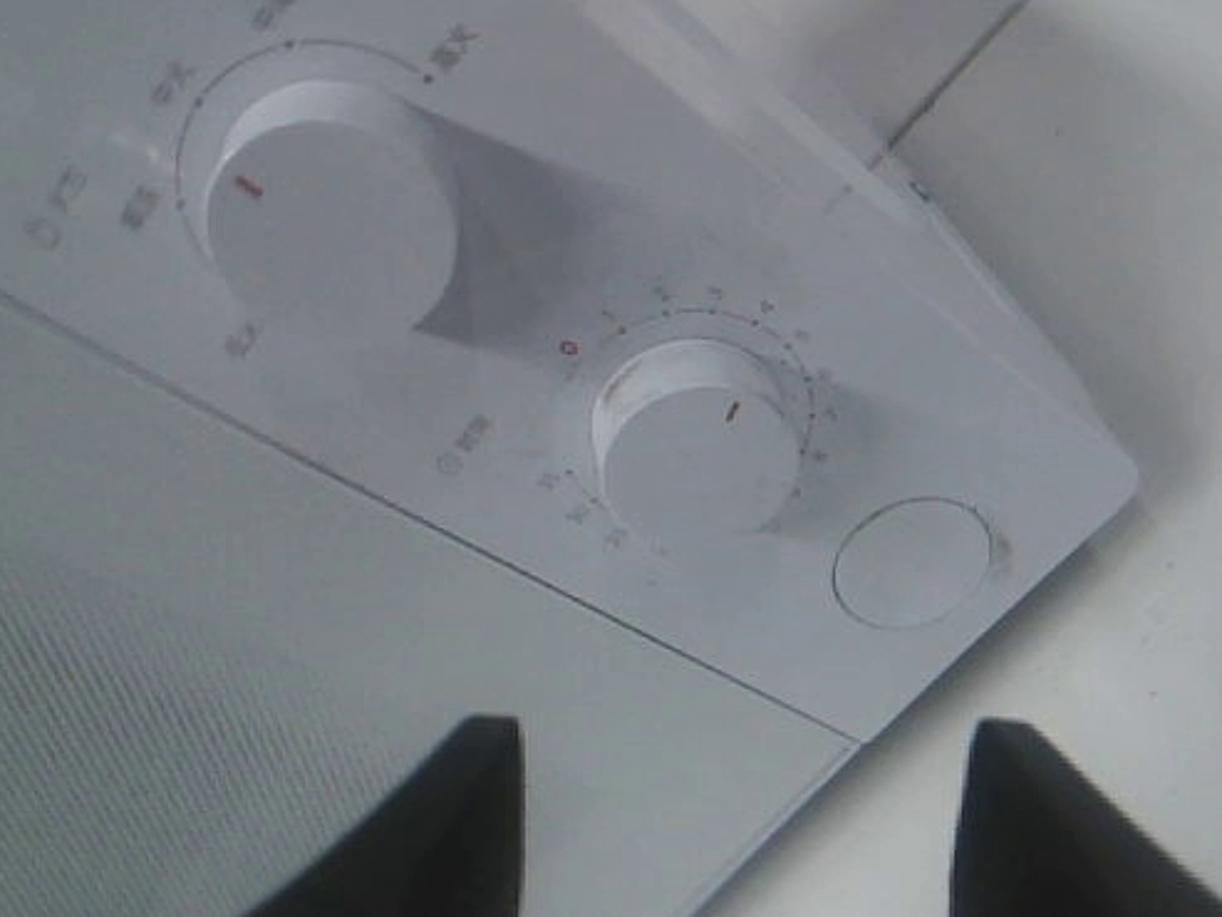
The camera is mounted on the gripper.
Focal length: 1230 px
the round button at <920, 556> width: 3 cm
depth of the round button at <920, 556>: 26 cm
